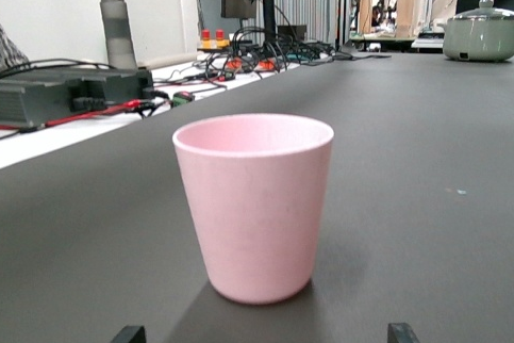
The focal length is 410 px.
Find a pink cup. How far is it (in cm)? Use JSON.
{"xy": [253, 168], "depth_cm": 16.8}
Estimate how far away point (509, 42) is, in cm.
135.6
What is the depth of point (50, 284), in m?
0.226
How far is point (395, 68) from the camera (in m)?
1.220
